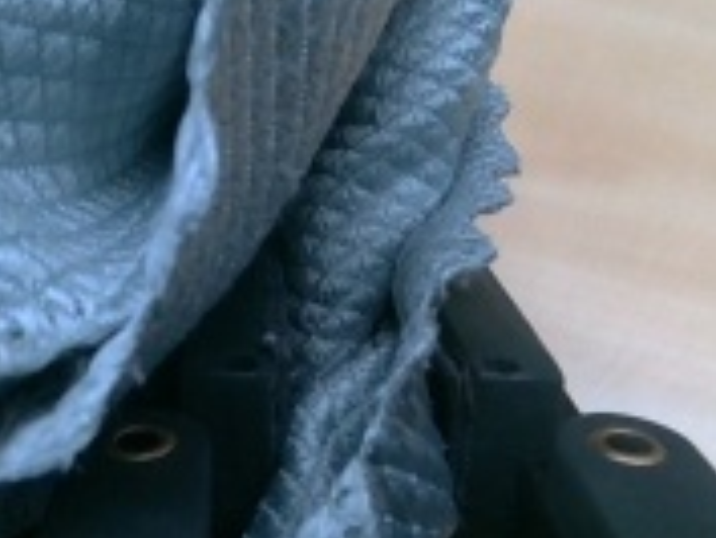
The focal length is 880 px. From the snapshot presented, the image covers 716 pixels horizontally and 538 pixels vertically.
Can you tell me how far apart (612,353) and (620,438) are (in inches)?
3.63

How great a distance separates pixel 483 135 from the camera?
10.3 cm

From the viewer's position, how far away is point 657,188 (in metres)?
0.188

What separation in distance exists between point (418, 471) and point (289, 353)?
18 mm

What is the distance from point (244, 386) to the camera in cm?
7.9

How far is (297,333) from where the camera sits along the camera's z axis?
0.307 ft

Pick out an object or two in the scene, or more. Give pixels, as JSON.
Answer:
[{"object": "cloth", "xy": [74, 200]}]

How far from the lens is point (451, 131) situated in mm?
98

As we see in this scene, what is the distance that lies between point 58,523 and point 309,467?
0.084 ft

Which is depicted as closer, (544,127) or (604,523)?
(604,523)

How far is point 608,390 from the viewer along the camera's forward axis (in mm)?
163

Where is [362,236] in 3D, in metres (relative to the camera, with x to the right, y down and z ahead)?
(0.000, -0.003, 0.095)

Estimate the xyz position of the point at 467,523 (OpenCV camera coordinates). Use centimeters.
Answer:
(1.0, 2.3, 8.1)

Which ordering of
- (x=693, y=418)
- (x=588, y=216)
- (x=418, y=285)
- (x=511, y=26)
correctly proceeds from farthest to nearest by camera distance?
(x=511, y=26)
(x=588, y=216)
(x=693, y=418)
(x=418, y=285)

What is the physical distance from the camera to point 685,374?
16.5cm

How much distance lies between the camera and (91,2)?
3.02 inches

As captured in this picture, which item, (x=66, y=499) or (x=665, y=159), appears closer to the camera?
(x=66, y=499)
